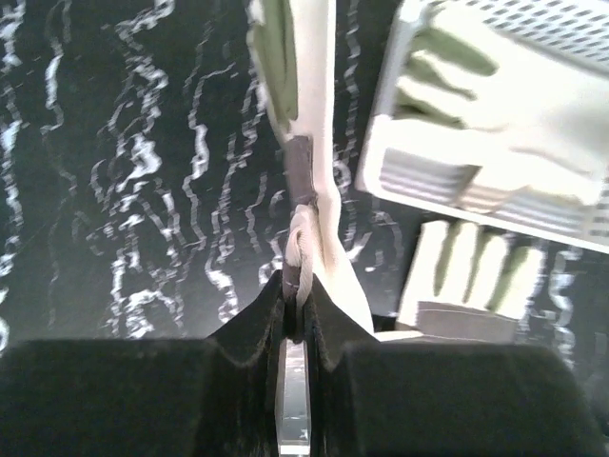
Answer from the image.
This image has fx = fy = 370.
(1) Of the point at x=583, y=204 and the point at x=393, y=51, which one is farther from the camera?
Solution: the point at x=583, y=204
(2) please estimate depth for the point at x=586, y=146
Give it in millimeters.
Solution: 385 millimeters
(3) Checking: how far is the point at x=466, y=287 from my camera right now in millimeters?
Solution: 400 millimeters
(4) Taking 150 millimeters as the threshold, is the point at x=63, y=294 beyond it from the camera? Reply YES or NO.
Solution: YES
